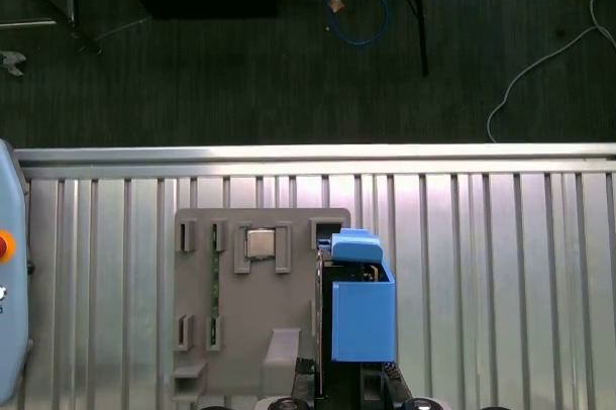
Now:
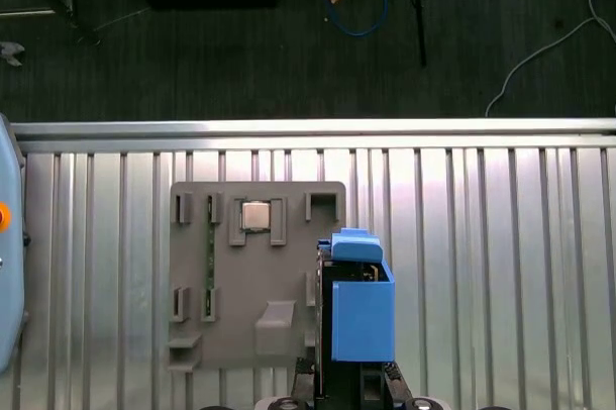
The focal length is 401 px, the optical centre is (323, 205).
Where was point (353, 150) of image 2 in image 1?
[358, 176]
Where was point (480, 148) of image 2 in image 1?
[485, 174]
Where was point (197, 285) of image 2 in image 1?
[202, 313]
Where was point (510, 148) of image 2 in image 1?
[515, 174]
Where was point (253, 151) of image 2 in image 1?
[258, 178]
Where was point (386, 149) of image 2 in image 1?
[391, 175]
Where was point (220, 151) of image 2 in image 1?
[224, 178]
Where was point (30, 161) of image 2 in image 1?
[34, 187]
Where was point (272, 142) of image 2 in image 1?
[276, 168]
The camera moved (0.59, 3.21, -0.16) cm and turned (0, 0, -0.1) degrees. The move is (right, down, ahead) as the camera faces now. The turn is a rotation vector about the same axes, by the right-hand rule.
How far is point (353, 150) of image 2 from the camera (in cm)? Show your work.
Same point in image 1: (358, 176)
Lens distortion: small
Corrected for the turn = (358, 176) rotated by (0, 0, 0.1) degrees = (358, 176)
Shift in y = 176 - 150 = 26 px
Pixels from centre = 176 - 205 = -29 px
Depth = (focal length * move down - pixels from centre * move ahead) / shift = (401 * 3.21 - (-29) * (-0.16)) / 26 = (1287.21 - 4.64) / 26 = 1282.57 / 26 = 49.3 cm
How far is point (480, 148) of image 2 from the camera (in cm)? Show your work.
Same point in image 1: (485, 174)
Lens distortion: small
Corrected for the turn = (485, 174) rotated by (0, 0, 0.1) degrees = (485, 174)
Shift in y = 174 - 148 = 26 px
Pixels from centre = 174 - 205 = -31 px
Depth = (focal length * move down - pixels from centre * move ahead) / shift = (401 * 3.21 - (-31) * (-0.16)) / 26 = (1287.21 - 4.96) / 26 = 1282.25 / 26 = 49.3 cm
